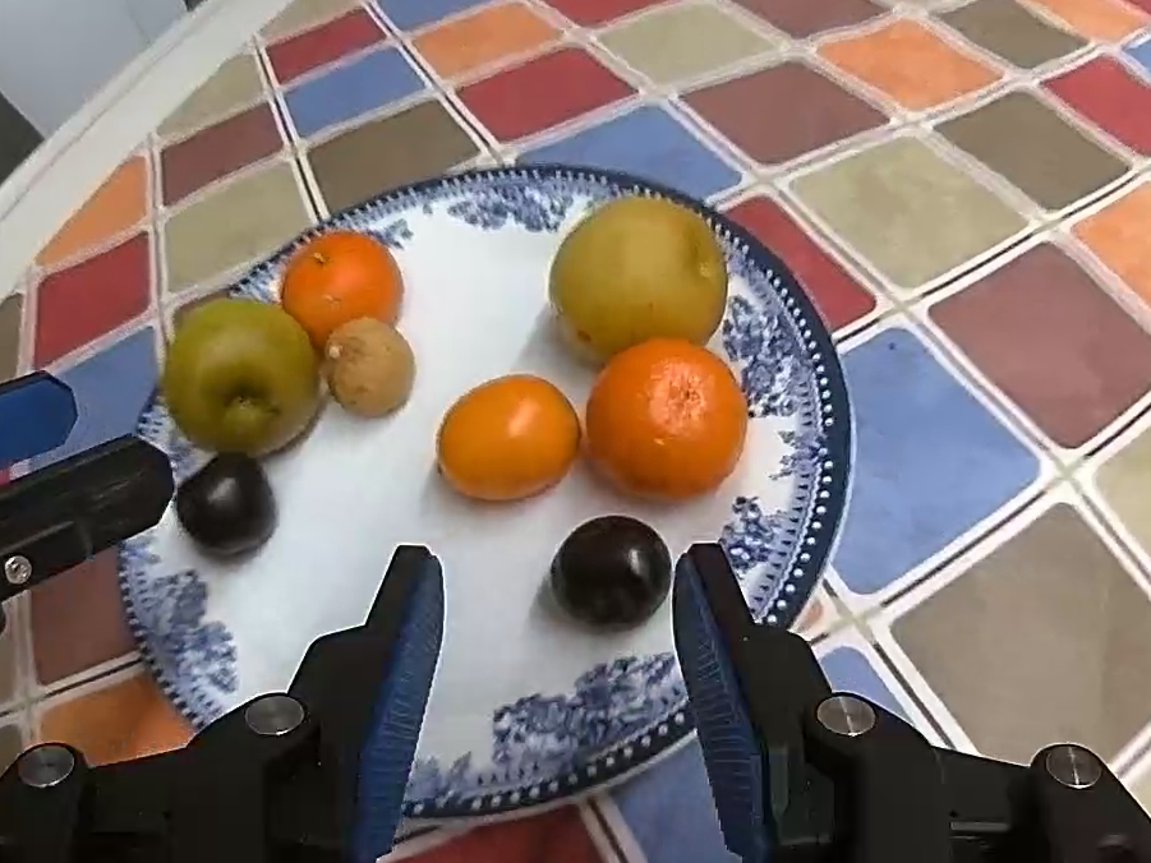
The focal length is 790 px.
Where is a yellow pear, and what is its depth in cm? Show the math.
Position in the image: (639, 275)
Endpoints: (549, 291), (725, 260)
Apparent span = sqrt((725 - 549)^2 + (291 - 260)^2) = 179 px
Physical span: about 4.8 cm
Distance = focal length * physical span / apparent span = 790 * 4.8 / 179 = 21.2 cm
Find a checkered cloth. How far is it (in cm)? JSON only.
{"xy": [1122, 370], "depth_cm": 19.8}
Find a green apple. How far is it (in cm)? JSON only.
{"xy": [240, 370], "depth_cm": 20.6}
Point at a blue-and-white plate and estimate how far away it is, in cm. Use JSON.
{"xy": [788, 498], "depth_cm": 18.3}
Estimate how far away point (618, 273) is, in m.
0.199
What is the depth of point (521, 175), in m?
0.279
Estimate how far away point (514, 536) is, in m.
0.200
